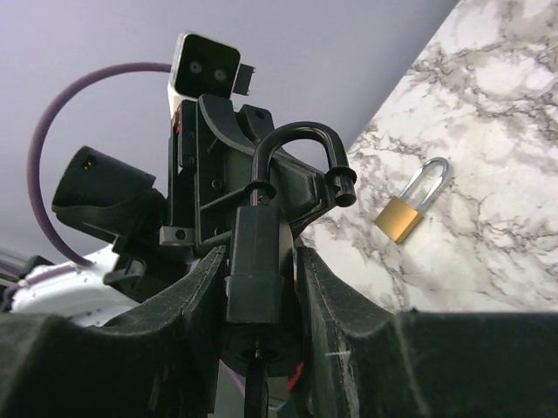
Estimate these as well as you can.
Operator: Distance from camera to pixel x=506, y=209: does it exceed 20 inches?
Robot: no
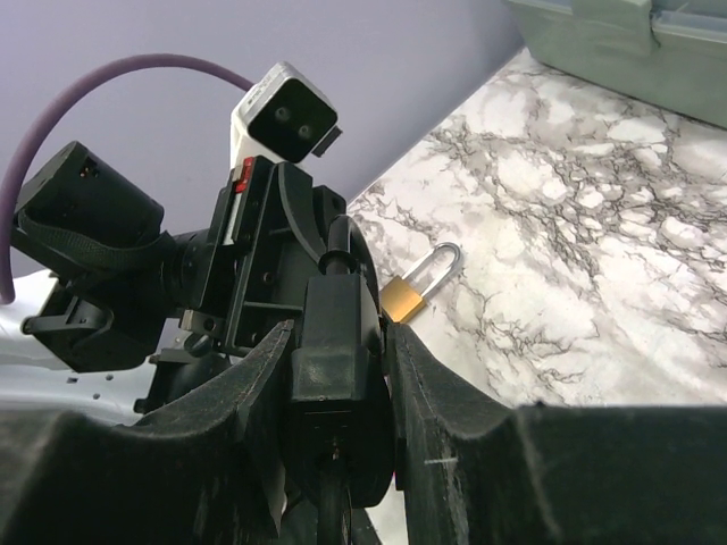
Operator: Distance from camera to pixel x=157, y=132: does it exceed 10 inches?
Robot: yes
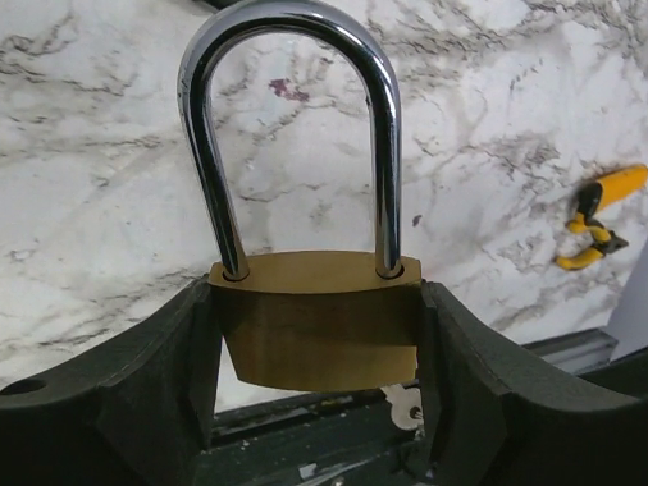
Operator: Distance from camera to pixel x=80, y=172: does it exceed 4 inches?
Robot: yes
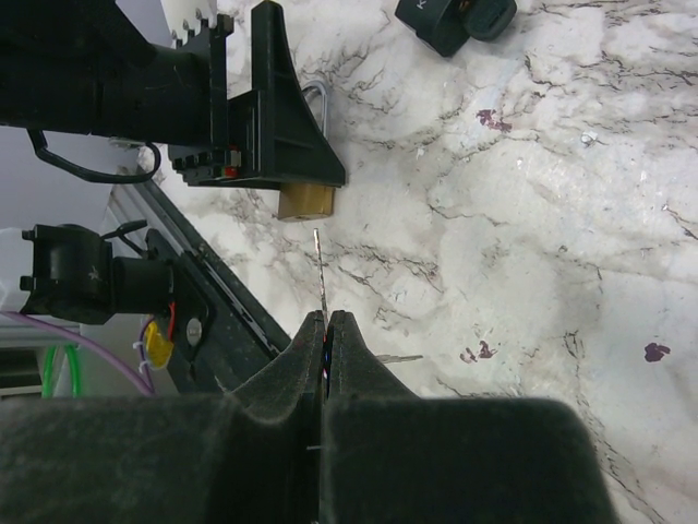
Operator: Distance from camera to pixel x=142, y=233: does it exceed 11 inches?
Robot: yes
